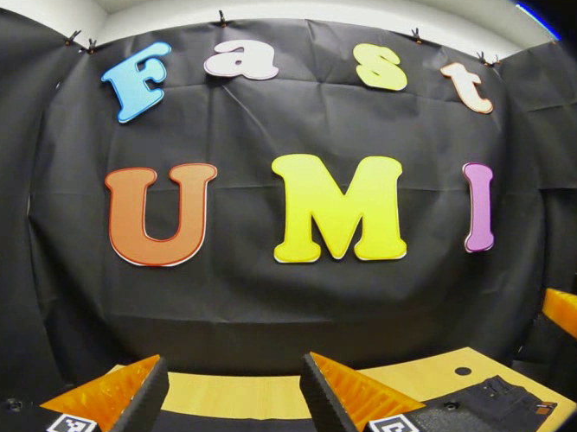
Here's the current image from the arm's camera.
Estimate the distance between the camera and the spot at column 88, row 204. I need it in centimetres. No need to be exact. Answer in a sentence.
That's 56cm.
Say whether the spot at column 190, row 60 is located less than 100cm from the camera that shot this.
Yes.
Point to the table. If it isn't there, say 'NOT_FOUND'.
column 235, row 395
